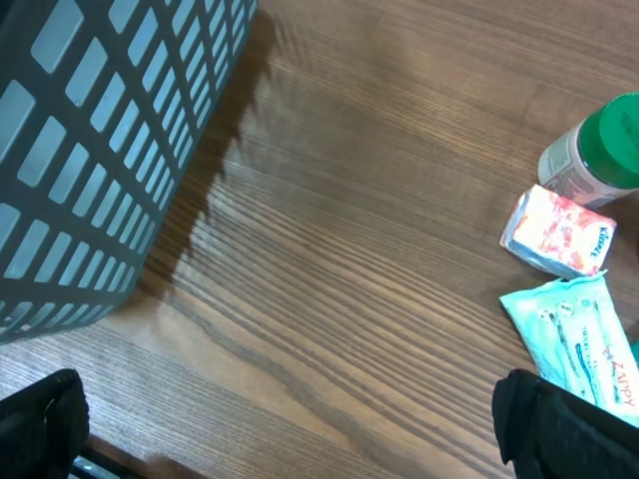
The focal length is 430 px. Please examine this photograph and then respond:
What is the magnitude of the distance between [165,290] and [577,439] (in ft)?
1.086

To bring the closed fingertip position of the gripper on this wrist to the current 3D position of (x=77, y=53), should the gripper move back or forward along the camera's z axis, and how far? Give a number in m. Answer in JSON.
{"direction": "forward", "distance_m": 0.058}

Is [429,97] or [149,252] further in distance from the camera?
[429,97]

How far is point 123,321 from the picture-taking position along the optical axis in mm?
348

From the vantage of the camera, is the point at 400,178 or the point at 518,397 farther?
the point at 400,178

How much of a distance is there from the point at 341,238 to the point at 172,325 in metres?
0.159

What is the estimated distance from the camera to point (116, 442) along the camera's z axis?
326 millimetres

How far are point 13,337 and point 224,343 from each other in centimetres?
17.2

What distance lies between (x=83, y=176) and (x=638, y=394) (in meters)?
0.392

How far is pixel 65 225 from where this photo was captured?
0.630 ft

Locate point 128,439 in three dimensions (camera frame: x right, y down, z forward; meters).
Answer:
(-0.149, 0.156, 0.327)

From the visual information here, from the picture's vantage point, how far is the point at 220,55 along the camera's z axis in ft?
1.067

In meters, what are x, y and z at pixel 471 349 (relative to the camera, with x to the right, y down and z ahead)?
(0.123, 0.089, 0.357)

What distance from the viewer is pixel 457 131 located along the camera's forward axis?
40.4 centimetres

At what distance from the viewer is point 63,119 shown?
159mm

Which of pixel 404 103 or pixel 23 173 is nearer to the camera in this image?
pixel 23 173

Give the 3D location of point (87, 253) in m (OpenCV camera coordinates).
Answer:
(-0.125, 0.007, 0.225)

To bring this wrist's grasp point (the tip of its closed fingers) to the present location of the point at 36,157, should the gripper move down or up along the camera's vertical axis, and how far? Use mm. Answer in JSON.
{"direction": "up", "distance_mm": 64}

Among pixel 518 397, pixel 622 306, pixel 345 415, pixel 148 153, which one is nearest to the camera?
pixel 518 397

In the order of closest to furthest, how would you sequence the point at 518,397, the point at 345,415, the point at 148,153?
the point at 518,397 < the point at 148,153 < the point at 345,415

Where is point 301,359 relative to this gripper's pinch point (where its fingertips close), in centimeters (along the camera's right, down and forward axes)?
(-0.9, 6.3, 25.3)

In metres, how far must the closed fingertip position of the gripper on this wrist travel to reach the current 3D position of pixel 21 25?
0.129

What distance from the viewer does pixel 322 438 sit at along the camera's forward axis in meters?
0.335

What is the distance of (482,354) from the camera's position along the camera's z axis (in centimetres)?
35.6

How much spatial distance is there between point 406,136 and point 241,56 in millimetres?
176

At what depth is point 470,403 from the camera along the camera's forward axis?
347 mm

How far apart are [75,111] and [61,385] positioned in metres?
0.122
